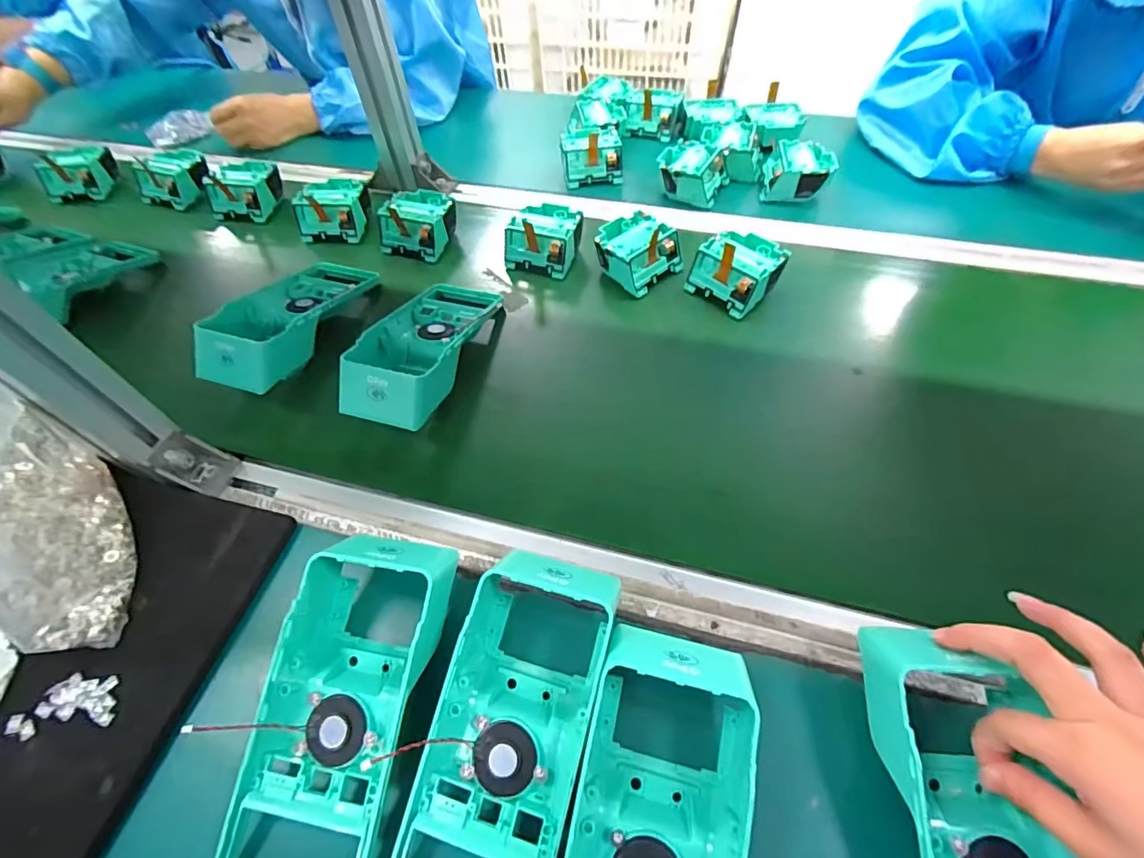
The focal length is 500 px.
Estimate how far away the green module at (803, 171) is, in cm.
60.7
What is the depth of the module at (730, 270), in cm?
51.0
